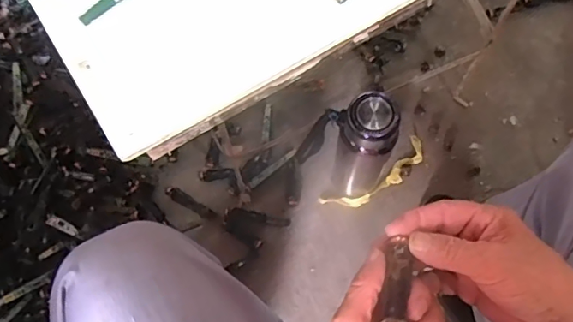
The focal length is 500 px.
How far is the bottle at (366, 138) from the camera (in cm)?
72.2
